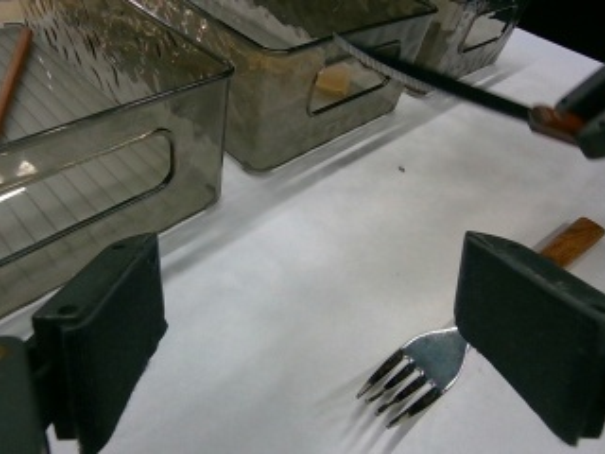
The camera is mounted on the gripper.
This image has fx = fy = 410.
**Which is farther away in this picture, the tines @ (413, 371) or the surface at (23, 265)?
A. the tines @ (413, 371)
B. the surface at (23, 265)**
A

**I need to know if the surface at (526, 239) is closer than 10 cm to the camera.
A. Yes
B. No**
B

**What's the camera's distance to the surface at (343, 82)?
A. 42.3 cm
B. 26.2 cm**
B

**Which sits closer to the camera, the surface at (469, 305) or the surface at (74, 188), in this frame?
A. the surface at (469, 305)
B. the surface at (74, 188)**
A

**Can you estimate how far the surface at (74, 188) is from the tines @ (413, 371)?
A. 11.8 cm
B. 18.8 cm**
B

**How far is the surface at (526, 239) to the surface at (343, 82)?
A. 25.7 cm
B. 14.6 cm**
B

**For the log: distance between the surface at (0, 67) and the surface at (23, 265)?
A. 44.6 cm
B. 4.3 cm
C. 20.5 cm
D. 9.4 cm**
C

